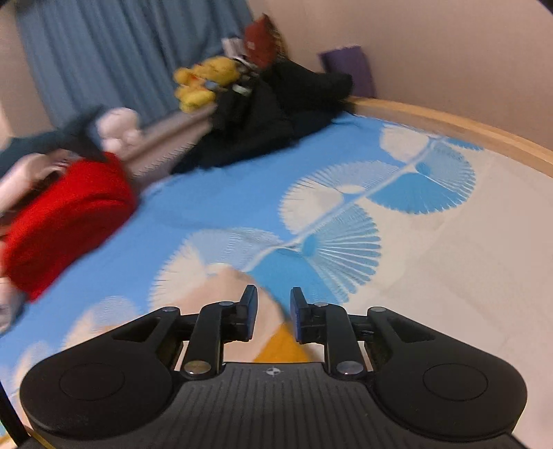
Prompt: So how much further back is point (x=394, y=96) than point (x=308, y=337), then? Report lengths in inches.
Response: ~37.4 inches

Prompt: Any wooden bed rail in view? Return a boolean.
Response: true

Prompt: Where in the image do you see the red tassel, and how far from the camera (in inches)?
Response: not visible

Prompt: Work out whether point (x=119, y=320) or point (x=293, y=54) is the more distant one.
Response: point (x=293, y=54)

